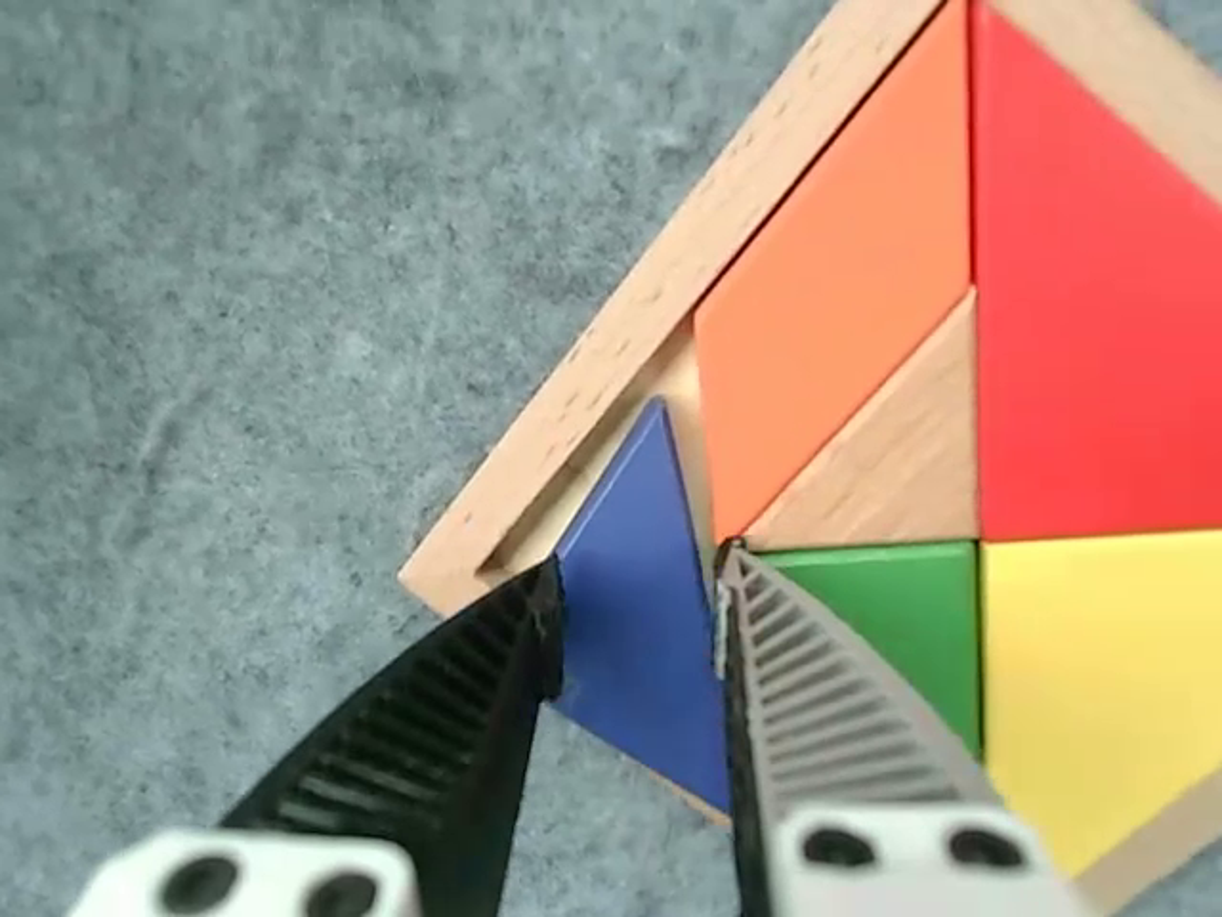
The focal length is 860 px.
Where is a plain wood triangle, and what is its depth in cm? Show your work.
Location: (892, 478)
Endpoints: (856, 412), (977, 526)
Apparent span = sqrt((977 - 856)^2 + (526 - 412)^2) = 166 px
Physical span ≈ 2.3 cm
Depth = focal length * physical span / apparent span = 860 * 2.3 / 166 = 11.9 cm
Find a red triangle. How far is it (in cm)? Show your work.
Location: (1096, 239)
Endpoints: (1096, 100), (1101, 532)
Apparent span = sqrt((1101 - 1096)^2 + (532 - 100)^2) = 432 px
Physical span ≈ 5.5 cm
Depth = focal length * physical span / apparent span = 860 * 5.5 / 432 = 10.9 cm
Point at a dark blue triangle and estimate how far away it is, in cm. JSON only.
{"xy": [642, 686], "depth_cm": 13.1}
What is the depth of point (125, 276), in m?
0.136
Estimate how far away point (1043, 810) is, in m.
0.132
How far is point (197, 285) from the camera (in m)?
0.134
